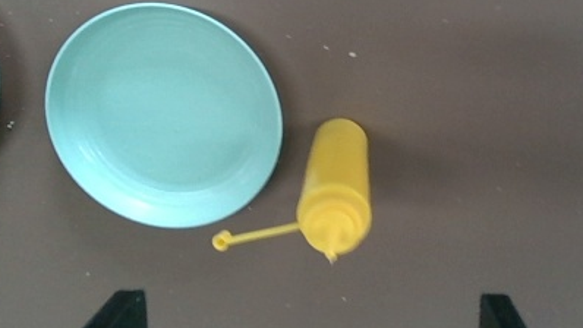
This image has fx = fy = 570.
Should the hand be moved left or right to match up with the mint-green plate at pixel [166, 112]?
Left

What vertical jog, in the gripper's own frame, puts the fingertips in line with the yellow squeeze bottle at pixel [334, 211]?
Down: 4 centimetres

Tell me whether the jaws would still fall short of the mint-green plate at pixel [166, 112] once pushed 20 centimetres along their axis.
Yep

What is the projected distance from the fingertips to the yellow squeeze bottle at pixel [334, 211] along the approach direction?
~20 centimetres

